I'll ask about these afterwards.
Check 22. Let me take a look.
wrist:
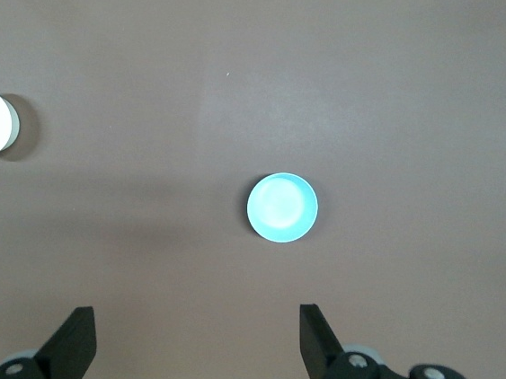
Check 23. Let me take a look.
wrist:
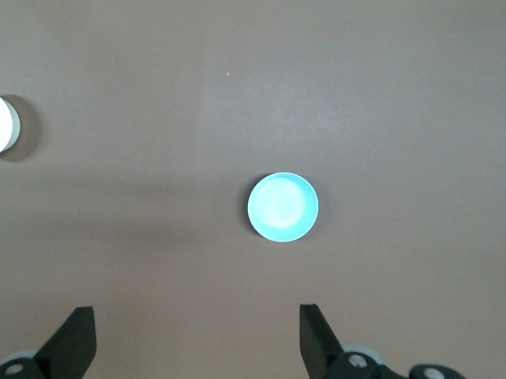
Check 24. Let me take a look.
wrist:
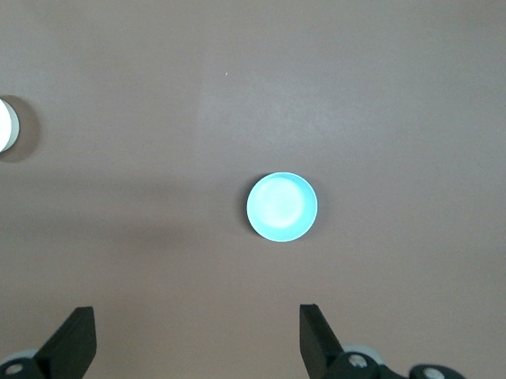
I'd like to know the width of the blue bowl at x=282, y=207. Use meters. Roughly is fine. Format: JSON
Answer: {"result_m": 0.12}
